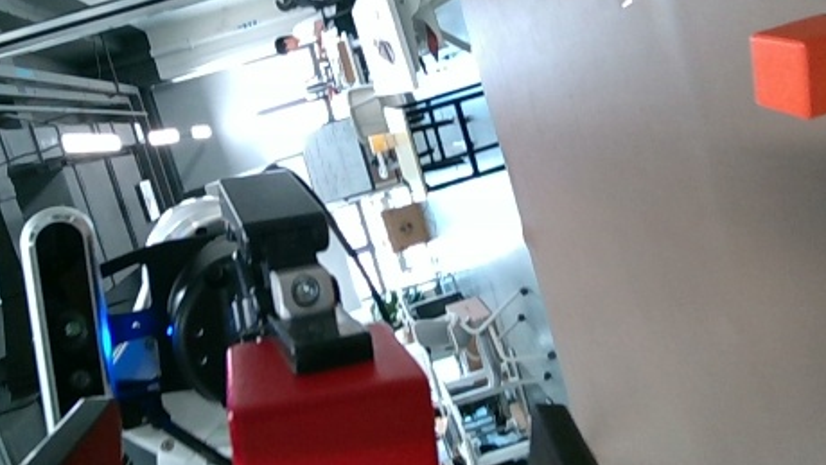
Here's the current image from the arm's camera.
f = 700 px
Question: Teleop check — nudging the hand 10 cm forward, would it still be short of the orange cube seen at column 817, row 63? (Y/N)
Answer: Y.

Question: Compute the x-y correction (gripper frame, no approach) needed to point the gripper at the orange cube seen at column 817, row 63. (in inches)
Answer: right: 11, up: 4

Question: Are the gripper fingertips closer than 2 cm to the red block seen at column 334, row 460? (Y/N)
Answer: Y.

